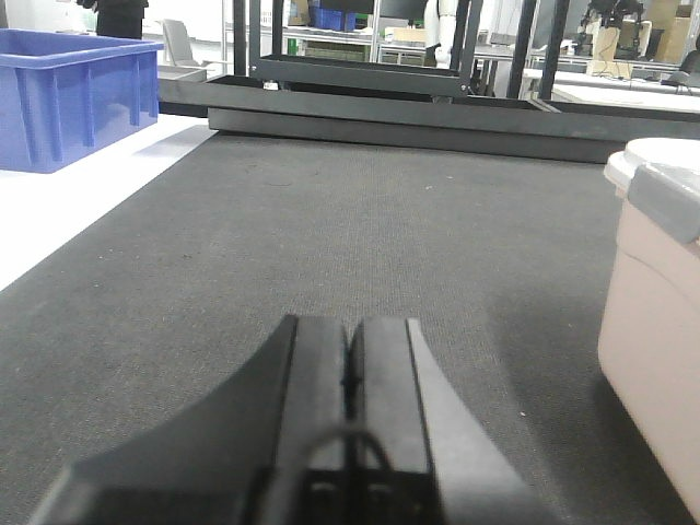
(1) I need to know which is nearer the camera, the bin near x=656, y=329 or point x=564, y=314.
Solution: the bin near x=656, y=329
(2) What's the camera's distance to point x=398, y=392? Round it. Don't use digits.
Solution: nine centimetres
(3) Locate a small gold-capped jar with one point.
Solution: not found
